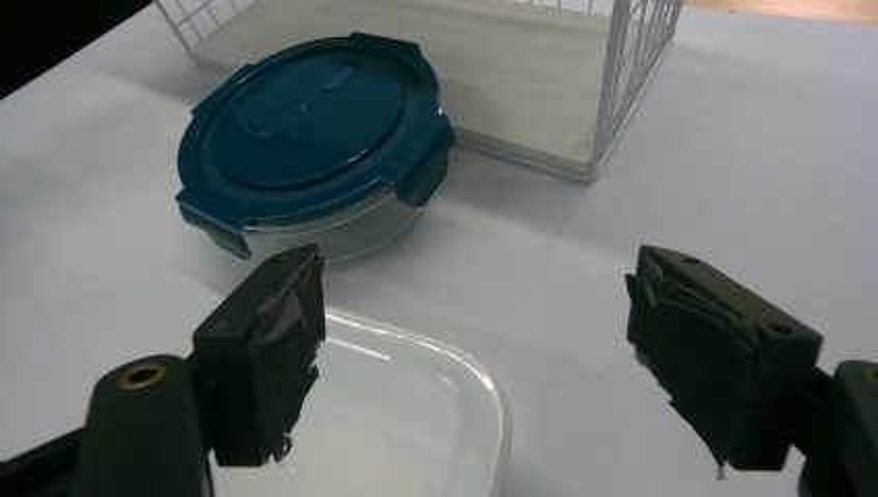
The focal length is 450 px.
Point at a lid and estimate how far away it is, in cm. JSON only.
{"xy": [322, 129], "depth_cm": 23.5}
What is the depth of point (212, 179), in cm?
23.1
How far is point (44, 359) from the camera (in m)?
0.266
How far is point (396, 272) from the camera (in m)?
0.262
